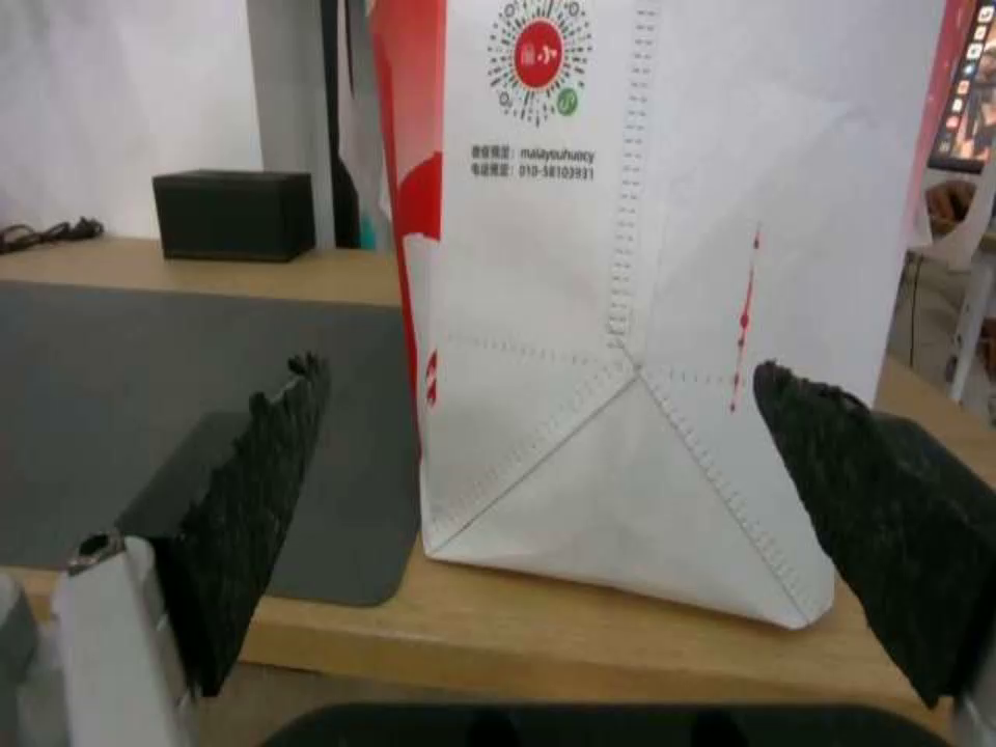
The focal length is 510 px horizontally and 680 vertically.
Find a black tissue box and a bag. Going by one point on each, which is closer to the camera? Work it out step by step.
Black tissue box: at (233, 212), depth ≈ 76.3 cm
Bag: at (621, 311), depth ≈ 22.0 cm
Depths: 22.0 < 76.3
Answer: bag
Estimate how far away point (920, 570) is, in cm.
8.0
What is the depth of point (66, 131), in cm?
88.5
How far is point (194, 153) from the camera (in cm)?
86.9
